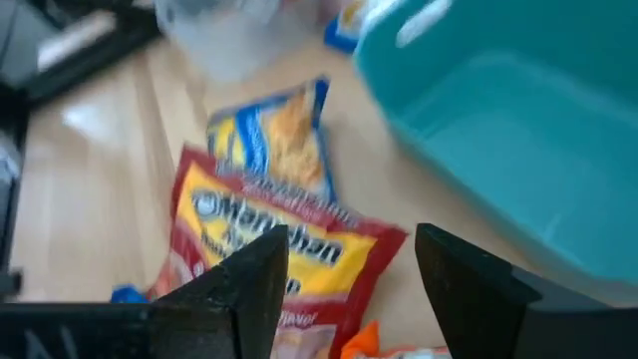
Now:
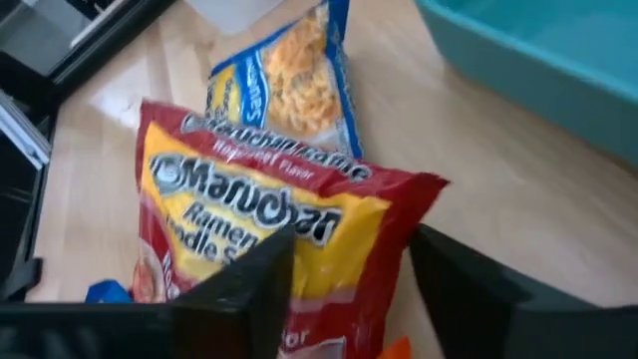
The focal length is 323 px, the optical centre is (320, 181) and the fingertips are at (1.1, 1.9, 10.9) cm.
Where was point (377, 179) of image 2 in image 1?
[366, 225]
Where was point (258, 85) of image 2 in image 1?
[259, 142]
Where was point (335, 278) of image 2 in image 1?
[335, 286]
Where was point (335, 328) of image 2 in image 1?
[332, 317]
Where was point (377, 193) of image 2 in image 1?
[366, 235]
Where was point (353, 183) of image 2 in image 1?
[349, 226]
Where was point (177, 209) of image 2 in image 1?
[216, 232]
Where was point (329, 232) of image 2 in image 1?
[332, 255]
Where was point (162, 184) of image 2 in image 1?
[202, 212]
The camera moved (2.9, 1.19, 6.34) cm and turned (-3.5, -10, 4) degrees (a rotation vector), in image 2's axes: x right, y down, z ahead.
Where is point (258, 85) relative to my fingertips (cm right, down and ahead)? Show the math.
In image 1: (259, 142)
Lens distortion: small
Corrected for the turn = (259, 142) rotated by (3.5, 10, -4) degrees = (313, 125)
Parallax in x = 313 − 258 = 55 px
Pixels from centre = 313 − 320 = -7 px
Depth = (focal length × move right − pixels from centre × move ahead) ÷ parallax = (323 × 2.9 − (-7) × 6.34) ÷ 55 = (936.7 − (-44.38)) ÷ 55 = 981.08 ÷ 55 = 17.8 cm
Right of the camera = (x − centre x) × depth ÷ focal length = (258 − 320) × 17.8 ÷ 323 = -3.4 cm
Down from the camera = (y − centre y) × depth ÷ focal length = (85 − 181) × 17.8 ÷ 323 = -5.3 cm
Offset = (right, down, depth) − fingertips = (-3.4, -5.3, 17.8) − (1.1, 1.9, 10.9) = (-4.5, -7.2, 6.9) cm
Between the fingers? no
